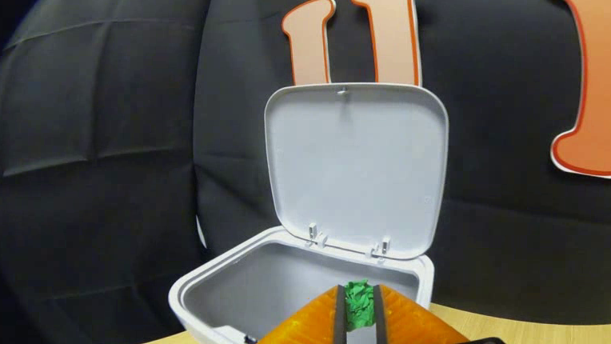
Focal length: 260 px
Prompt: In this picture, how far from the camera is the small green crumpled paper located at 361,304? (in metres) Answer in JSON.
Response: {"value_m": 0.123}

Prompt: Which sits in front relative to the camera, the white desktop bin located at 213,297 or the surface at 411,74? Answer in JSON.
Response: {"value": "white desktop bin located at 213,297"}

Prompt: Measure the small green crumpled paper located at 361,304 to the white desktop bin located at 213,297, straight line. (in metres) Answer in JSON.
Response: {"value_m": 0.191}

